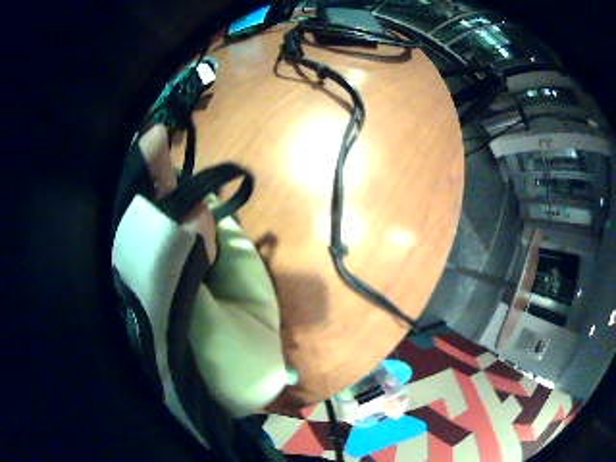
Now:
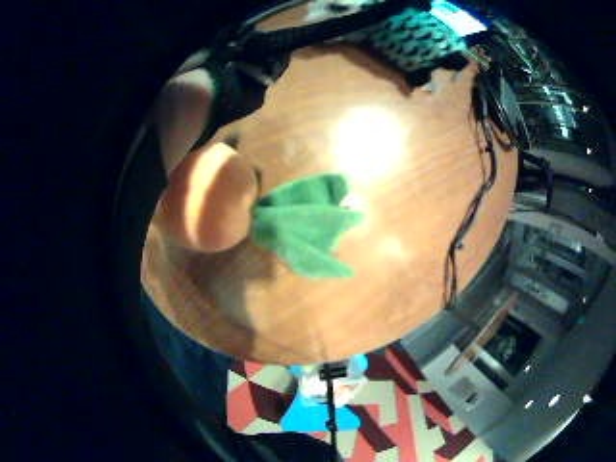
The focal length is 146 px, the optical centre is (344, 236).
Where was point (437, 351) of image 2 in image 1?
[488, 316]
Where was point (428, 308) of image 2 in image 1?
[367, 341]
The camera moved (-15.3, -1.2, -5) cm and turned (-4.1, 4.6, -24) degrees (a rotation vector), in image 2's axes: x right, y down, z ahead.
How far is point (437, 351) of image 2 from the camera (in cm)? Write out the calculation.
Match in image 1: (488, 316)
Lens distortion: too large to triangulate
Depth by eye ≈ 228.8 cm
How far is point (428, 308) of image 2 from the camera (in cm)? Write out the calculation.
Match in image 1: (367, 341)
Lens distortion: too large to triangulate
Depth by eye ≈ 18.1 cm
